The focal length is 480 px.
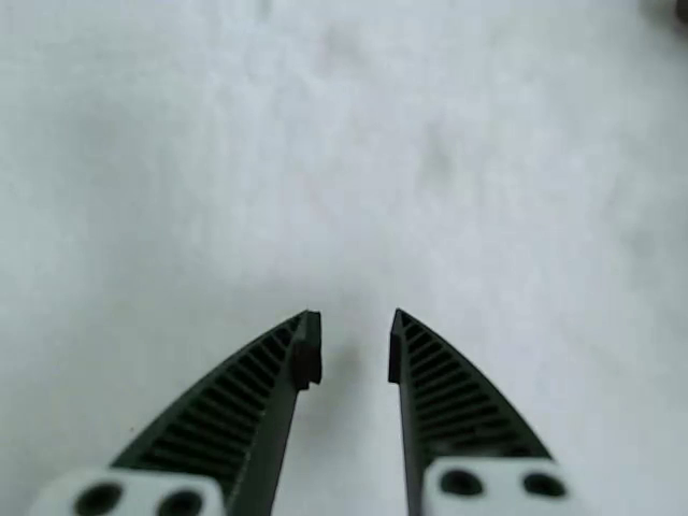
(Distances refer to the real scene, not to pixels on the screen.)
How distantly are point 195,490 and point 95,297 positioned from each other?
0.11 metres

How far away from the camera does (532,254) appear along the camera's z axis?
0.452ft

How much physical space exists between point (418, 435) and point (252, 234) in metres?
0.09

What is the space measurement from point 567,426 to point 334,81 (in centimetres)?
12.1

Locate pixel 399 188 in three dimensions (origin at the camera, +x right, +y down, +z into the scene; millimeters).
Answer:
(17, -21, 147)

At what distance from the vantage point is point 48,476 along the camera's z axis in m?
0.15

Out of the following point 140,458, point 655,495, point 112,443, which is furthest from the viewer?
point 112,443

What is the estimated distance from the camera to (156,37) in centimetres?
16.7

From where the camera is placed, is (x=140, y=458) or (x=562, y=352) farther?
(x=562, y=352)

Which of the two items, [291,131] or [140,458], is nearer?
[140,458]

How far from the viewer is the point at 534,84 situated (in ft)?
0.47

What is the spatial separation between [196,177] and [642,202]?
13.3cm

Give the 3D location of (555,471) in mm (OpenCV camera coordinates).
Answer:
(32, 32, 73)

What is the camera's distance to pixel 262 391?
10.3cm

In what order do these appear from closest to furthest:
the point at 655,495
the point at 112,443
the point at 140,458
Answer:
the point at 140,458 → the point at 655,495 → the point at 112,443

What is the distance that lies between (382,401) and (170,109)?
117 mm

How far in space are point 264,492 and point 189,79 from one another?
13.2 cm

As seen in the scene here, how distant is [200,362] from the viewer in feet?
0.49

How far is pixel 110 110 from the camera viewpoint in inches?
6.56

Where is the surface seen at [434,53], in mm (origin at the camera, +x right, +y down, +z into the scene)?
(28, -63, 150)

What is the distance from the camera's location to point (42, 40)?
175mm

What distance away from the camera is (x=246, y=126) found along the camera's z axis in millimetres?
157

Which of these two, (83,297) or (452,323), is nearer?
(452,323)
